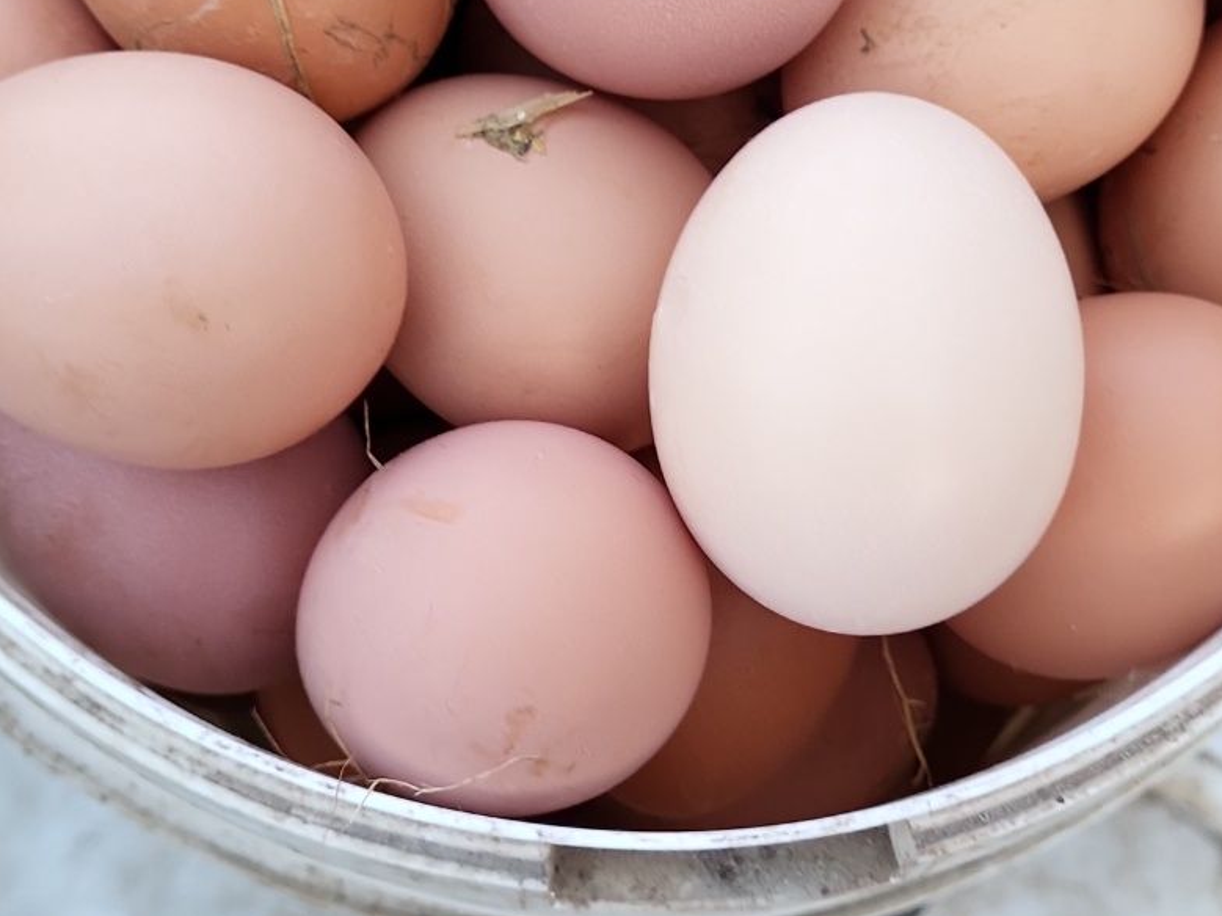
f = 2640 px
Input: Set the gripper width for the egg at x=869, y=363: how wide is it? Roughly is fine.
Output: about 4 centimetres
